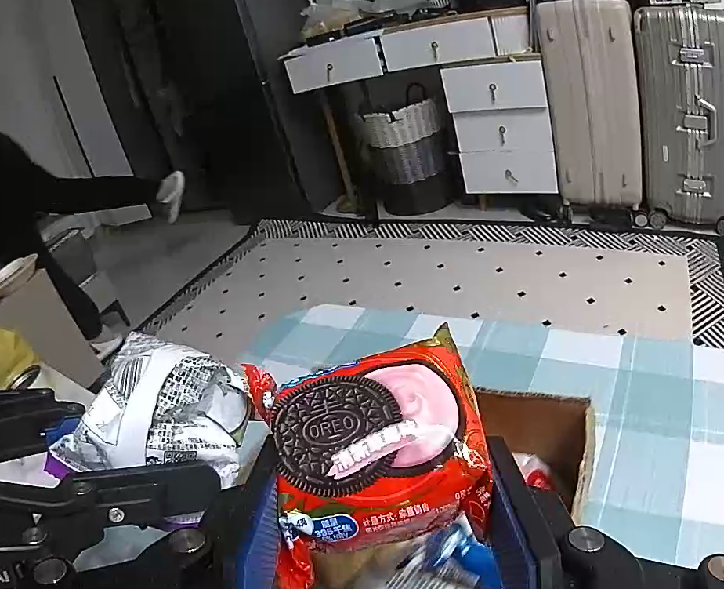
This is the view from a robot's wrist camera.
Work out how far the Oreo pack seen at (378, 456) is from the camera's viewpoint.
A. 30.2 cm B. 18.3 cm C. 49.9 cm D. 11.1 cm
D. 11.1 cm
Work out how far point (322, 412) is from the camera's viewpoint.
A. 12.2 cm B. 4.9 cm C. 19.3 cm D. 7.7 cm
A. 12.2 cm
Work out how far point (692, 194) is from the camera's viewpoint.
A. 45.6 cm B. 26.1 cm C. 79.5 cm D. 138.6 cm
D. 138.6 cm
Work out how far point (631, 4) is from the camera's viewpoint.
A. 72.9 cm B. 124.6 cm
B. 124.6 cm
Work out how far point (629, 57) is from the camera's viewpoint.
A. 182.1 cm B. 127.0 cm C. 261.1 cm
B. 127.0 cm
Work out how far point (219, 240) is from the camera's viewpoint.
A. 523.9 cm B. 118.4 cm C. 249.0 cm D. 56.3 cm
C. 249.0 cm
